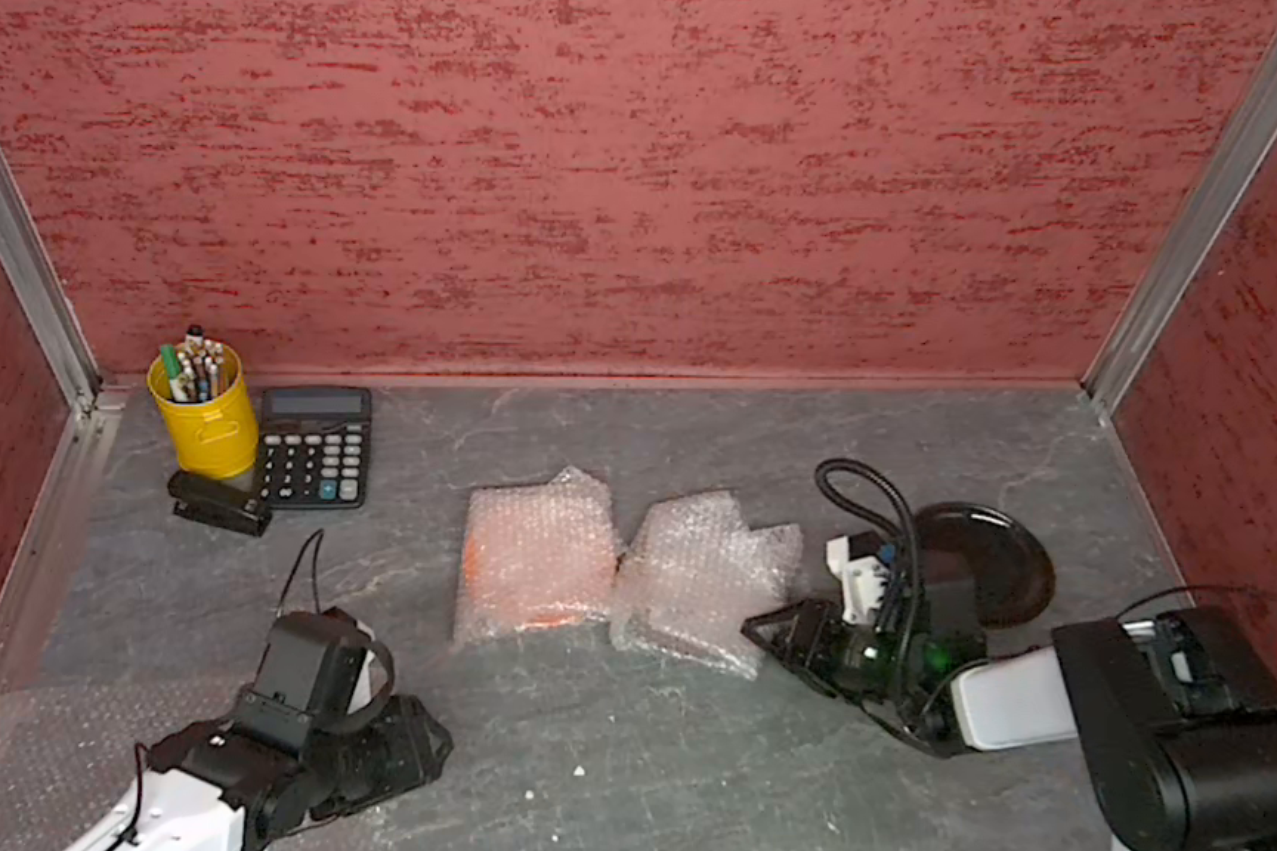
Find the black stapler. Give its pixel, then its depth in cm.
(222, 503), 108.8 cm
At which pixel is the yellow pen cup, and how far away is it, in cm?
(204, 398), 105.2 cm
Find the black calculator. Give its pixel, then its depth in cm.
(312, 446), 114.3 cm
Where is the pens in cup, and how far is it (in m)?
(194, 371), 1.012 m
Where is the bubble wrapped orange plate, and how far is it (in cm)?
(537, 572), 102.4 cm
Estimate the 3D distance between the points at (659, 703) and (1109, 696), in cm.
47.3
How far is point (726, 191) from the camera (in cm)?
105.4
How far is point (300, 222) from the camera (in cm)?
109.5
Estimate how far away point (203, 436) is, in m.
1.081
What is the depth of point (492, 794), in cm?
92.2
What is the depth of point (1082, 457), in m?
1.192
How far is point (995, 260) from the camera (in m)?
1.137
